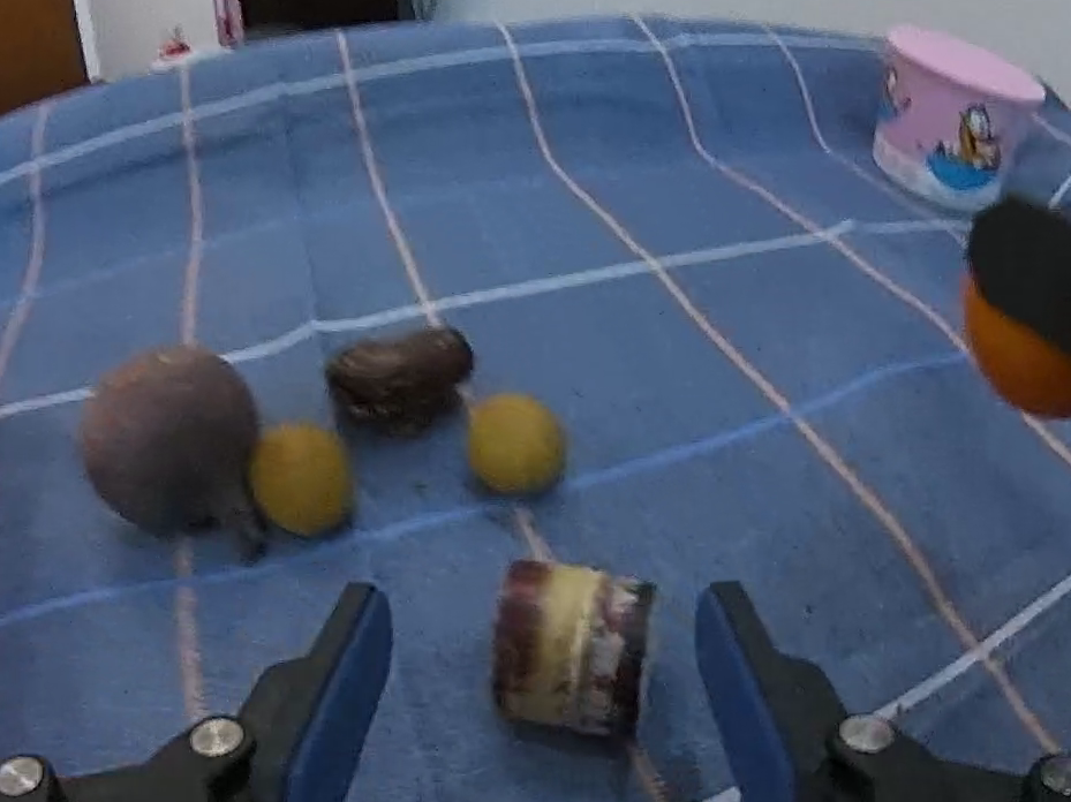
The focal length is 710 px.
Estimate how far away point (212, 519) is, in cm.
16.8
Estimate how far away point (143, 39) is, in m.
2.594
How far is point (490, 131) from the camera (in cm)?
34.0
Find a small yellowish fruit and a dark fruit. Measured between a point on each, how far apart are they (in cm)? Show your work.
Small yellowish fruit: pixel (303, 467), depth ~ 16.2 cm
Dark fruit: pixel (168, 430), depth ~ 14.9 cm
Offset in the image plane ~ 3.1 cm
Depth offset = 16.2 - 14.9 = 1.3 cm
Straight-line distance = sqrt(offset in the image plane**2 + depth offset**2) = sqrt(3.1**2 + 1.3**2) = 3.4 cm
